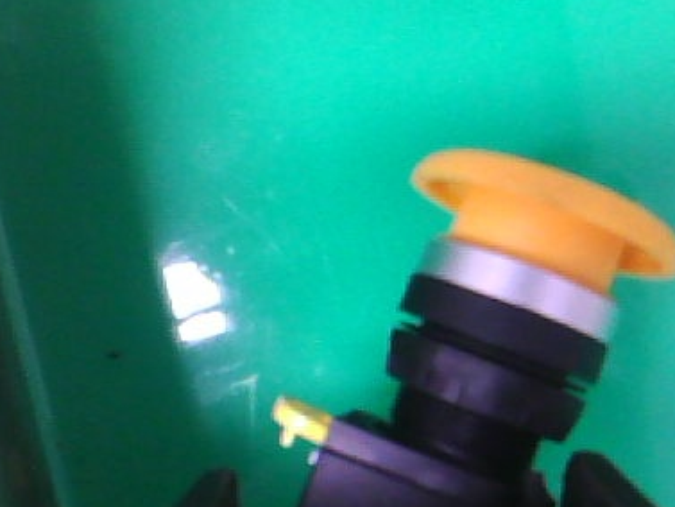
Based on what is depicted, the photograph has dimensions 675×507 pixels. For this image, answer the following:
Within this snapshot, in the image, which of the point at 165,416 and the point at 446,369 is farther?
the point at 165,416

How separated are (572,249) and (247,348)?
76mm

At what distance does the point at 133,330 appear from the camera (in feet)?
0.54

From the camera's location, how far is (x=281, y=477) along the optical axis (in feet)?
0.55

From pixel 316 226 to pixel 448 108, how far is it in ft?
0.11

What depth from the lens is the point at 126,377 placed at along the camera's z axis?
0.541ft

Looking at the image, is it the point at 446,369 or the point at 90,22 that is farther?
the point at 90,22

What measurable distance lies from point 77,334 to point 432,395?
84mm

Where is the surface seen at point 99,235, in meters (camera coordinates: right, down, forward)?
(-0.043, -0.003, 0.165)

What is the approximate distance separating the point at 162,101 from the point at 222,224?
0.03 m

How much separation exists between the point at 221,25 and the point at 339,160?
0.106 ft

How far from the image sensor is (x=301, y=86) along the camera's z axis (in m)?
0.17

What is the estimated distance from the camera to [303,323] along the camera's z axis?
16.6 cm

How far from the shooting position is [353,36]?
16.7 centimetres

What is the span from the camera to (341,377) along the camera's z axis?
16.6 cm

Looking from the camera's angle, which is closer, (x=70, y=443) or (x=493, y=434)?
(x=493, y=434)

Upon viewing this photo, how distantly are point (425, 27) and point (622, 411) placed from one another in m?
0.08

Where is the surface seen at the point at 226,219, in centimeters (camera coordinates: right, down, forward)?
(-2.0, -0.6, 16.5)

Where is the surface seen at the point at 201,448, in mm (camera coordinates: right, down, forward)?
(-25, 36, 165)

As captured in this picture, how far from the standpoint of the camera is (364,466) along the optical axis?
0.10m

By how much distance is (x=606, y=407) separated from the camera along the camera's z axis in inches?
6.64
